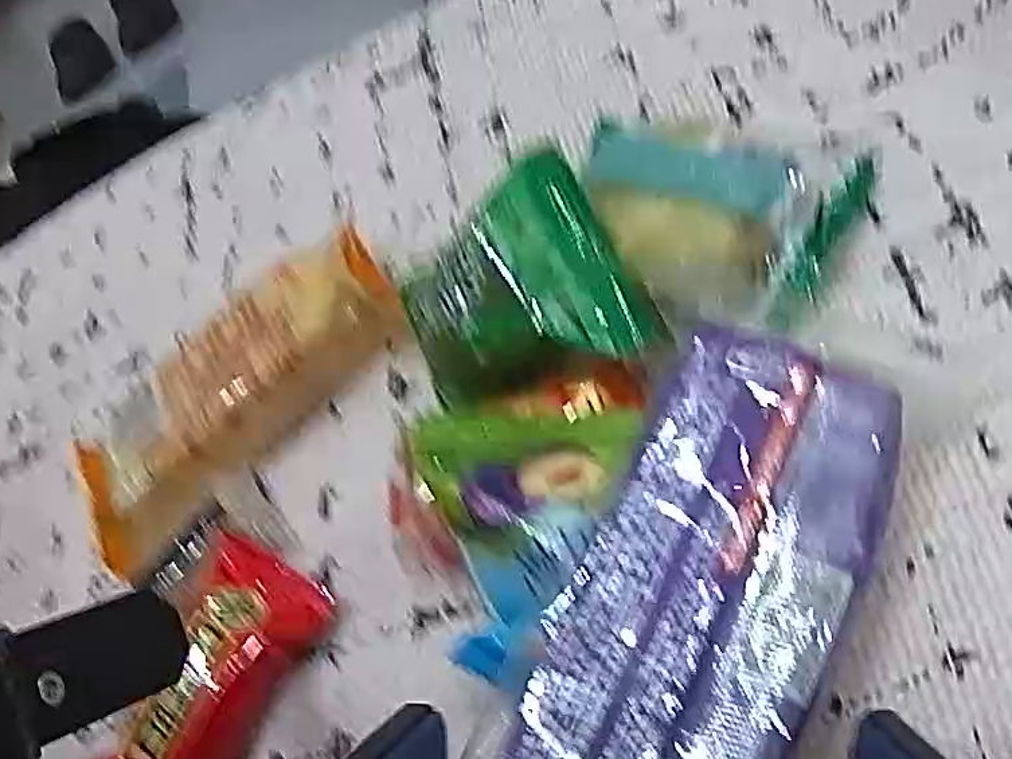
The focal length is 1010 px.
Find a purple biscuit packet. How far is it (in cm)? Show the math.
Pixel: (690, 640)
Edge pixels: (558, 601), (811, 701)
Apparent size = √((811 − 558)² + (701 − 601)²) = 272 px
Actual size ≈ 4.1 cm
Depth = focal length × actual size ÷ apparent size = 1010 × 4.1 ÷ 272 = 15.2 cm
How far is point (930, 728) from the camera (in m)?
0.159
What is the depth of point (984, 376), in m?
0.189
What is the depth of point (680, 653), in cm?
14.6
